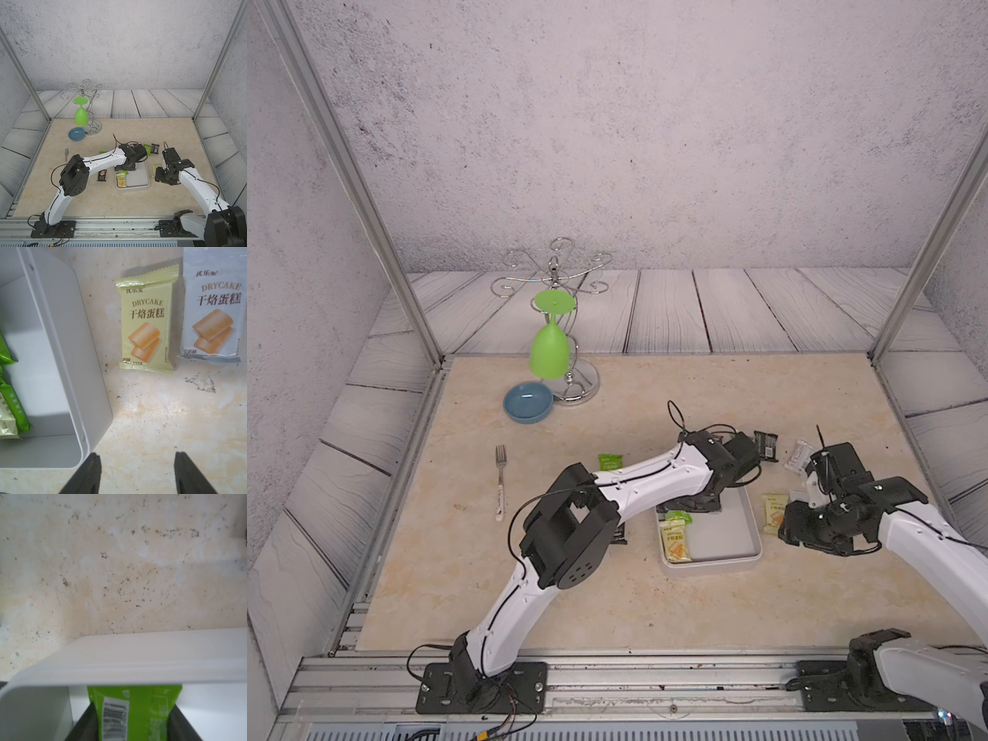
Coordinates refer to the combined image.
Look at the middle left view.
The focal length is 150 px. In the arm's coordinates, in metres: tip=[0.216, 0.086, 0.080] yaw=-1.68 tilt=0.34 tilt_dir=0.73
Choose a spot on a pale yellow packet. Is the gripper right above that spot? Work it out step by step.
Pale yellow packet: pixel (146, 321)
Spot straight below the gripper: (155, 402)
Error right in the picture: about -0.009 m
Error up in the picture: about 0.078 m
Picture right, in the arm's axes = (cos(yaw), sin(yaw)) = (cos(-1.68), sin(-1.68)) = (-0.109, -0.994)
Picture up, in the arm's axes = (-sin(yaw), cos(yaw)) = (0.994, -0.109)
Move = error right * picture right + error up * picture up = -0.009 * (-0.109, -0.994) + 0.078 * (0.994, -0.109) = (0.079, 0.000) m
Goal = tip + move = (0.216, 0.086) + (0.079, 0.000) = (0.295, 0.086) m
Length of the move = sqrt(0.079^2 + 0.000^2) = 0.079 m
Lined up (within 0.02 m)? 0.079 >= 0.02, so no
